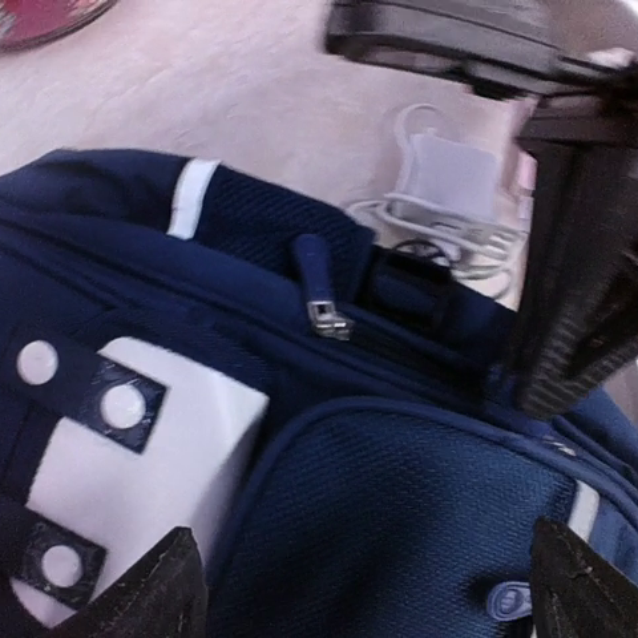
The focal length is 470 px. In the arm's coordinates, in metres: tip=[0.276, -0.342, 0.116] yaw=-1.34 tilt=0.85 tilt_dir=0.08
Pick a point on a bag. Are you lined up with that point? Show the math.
Bag: pixel (335, 455)
Where the gripper would land if it went straight down: (346, 539)
Error right in the picture ≈ -0.003 m
Error up in the picture ≈ 0.025 m
Picture right, in the arm's axes = (cos(yaw), sin(yaw)) = (cos(-1.34), sin(-1.34)) = (0.229, -0.973)
Picture up, in the arm's axes = (-sin(yaw), cos(yaw)) = (0.973, 0.229)
Move = error right × picture right + error up × picture up = -0.003 × (0.229, -0.973) + 0.025 × (0.973, 0.229) = (0.024, 0.009) m
Target = tip + move = (0.276, -0.342) + (0.024, 0.009) = (0.300, -0.333) m
Distance to move = √(0.024² + 0.009²) = 0.026 m
Lined up (within 0.02 m)? 0.026 ≥ 0.02, so no
